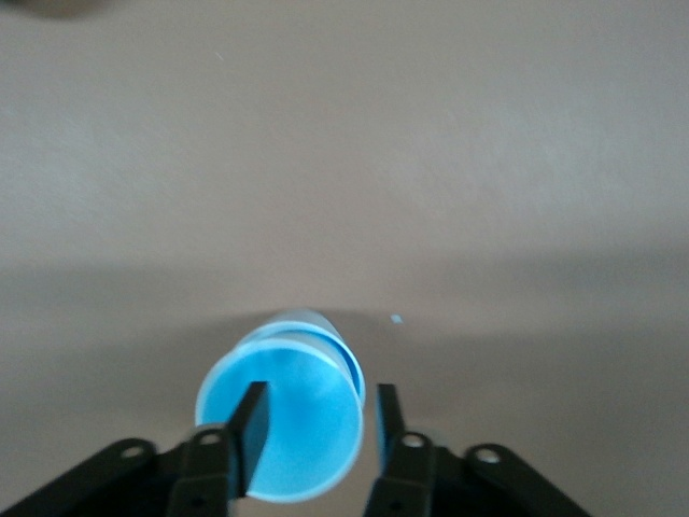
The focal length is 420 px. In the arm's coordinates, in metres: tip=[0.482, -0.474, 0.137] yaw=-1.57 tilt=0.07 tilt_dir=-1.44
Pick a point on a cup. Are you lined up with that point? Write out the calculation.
Cup: pixel (297, 352)
Where the gripper would land: (321, 355)
Gap right in the image: about -0.014 m
Gap up in the image: about 0.002 m
Image right, in the arm's axes = (cos(yaw), sin(yaw)) = (cos(-1.57), sin(-1.57)) = (0.001, -1.000)
Image up, in the arm's axes = (-sin(yaw), cos(yaw)) = (1.000, 0.001)
Move = gap right * image right + gap up * image up = -0.014 * (0.001, -1.000) + 0.002 * (1.000, 0.001) = (0.002, 0.014) m
Target = tip + move = (0.482, -0.474) + (0.002, 0.014) = (0.484, -0.460) m
Distance to move = sqrt(0.002^2 + 0.014^2) = 0.014 m
Lined up (within 0.02 m)? 0.014 < 0.02, so yes
